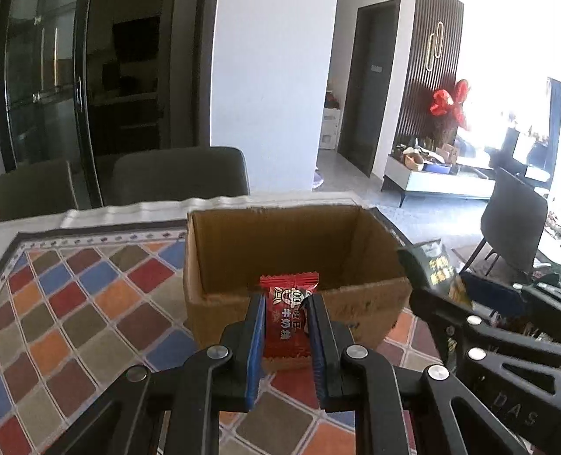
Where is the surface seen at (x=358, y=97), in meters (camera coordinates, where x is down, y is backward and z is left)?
(-1.735, -3.157, -1.027)

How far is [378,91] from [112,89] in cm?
320.3

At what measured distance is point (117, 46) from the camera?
223.8 cm

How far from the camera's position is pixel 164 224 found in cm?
55.1

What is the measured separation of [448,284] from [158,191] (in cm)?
66.5

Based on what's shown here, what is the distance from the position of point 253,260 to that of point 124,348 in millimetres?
225

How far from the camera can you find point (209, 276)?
0.369 metres

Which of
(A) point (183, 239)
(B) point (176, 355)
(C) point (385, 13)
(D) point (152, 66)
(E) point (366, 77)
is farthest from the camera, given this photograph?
(E) point (366, 77)

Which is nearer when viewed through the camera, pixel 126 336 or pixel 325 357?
pixel 325 357

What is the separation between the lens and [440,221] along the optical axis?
2.213 meters

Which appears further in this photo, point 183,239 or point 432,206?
point 432,206

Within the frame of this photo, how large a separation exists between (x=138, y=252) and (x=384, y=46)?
3213 millimetres

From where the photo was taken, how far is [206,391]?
57mm

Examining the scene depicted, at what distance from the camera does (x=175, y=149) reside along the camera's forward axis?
0.653 m

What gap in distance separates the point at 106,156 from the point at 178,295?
318.4 cm

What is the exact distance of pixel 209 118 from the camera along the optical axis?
1231mm

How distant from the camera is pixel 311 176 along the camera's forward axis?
157.4 centimetres

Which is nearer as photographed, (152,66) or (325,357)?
(325,357)

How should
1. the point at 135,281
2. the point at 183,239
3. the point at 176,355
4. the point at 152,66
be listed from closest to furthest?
the point at 176,355
the point at 135,281
the point at 183,239
the point at 152,66

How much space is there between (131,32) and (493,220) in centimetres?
385.4

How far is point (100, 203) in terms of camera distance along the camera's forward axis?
4.602 feet

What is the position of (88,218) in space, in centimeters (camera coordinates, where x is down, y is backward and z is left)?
(-2.5, -54.6, 47.7)

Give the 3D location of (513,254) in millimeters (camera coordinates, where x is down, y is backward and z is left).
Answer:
(133, -990, -1195)
